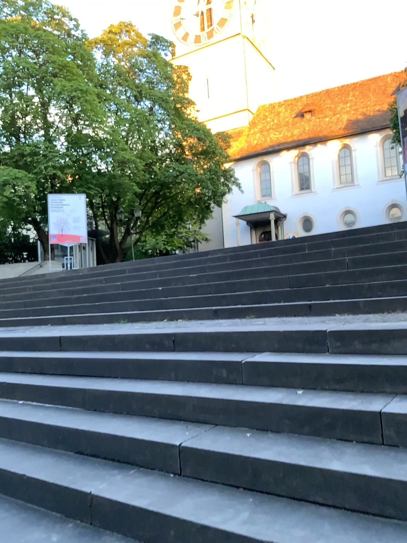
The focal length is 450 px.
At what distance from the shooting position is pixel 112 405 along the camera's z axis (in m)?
2.89

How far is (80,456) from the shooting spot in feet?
8.26

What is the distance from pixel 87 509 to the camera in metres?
2.07

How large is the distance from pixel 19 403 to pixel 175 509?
1860 mm

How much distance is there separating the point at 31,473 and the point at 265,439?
4.00ft

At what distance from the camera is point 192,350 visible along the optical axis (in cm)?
331

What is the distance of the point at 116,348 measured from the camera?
382 centimetres

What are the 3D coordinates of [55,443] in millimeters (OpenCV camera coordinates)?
(-878, 1058, 2699)

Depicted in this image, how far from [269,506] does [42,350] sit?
118 inches

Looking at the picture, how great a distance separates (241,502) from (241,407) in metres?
0.62

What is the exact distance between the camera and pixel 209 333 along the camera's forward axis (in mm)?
3363

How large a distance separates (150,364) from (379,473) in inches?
75.0

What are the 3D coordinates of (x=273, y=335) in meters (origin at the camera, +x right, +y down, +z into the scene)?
(0.48, 0.47, 3.09)

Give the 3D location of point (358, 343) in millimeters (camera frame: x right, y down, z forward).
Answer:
(937, 469, 2729)

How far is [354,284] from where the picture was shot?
459 centimetres

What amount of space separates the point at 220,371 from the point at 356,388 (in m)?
0.87

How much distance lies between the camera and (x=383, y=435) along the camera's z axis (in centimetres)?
197

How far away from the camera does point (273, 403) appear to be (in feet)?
7.53
